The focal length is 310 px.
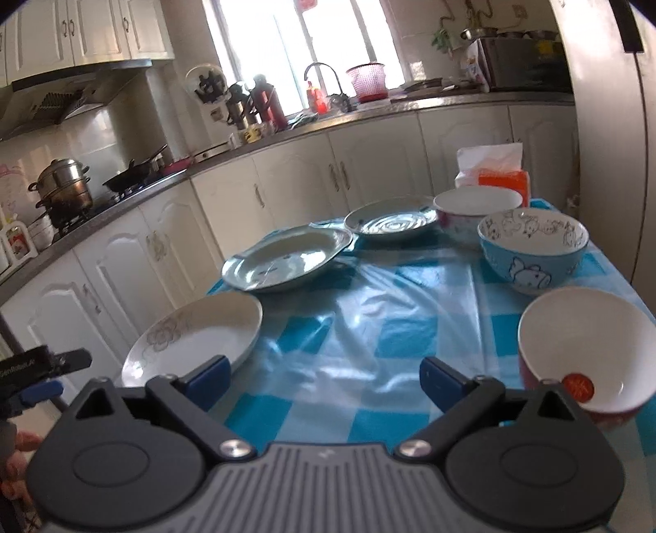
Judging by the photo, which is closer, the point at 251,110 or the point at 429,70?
the point at 429,70

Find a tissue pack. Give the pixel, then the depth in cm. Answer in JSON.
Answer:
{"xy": [496, 172], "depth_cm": 36.7}

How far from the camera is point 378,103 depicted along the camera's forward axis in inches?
47.40

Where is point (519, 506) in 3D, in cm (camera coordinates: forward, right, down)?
(3.6, 3.4, 4.0)

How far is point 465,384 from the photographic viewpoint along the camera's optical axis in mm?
86

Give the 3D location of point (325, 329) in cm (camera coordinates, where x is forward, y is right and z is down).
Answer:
(28.9, -0.3, 4.1)

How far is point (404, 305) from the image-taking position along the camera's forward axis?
0.289 metres

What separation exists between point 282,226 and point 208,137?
925 millimetres

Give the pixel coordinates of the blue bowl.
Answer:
[533, 250]

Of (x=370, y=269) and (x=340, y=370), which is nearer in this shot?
(x=340, y=370)

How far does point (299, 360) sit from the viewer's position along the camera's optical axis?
25.9 centimetres

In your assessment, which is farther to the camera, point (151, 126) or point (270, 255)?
point (151, 126)

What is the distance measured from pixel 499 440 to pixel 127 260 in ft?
4.325

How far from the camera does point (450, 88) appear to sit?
3.081 feet

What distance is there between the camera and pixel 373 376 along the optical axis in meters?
0.222

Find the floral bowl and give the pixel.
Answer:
[475, 209]

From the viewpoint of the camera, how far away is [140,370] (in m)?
0.262

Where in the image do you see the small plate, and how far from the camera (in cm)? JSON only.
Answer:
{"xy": [390, 221], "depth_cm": 47.3}

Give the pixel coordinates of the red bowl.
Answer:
(581, 352)

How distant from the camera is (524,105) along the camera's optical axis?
80.3 centimetres

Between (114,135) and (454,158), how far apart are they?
1919mm

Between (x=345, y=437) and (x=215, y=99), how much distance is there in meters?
1.956
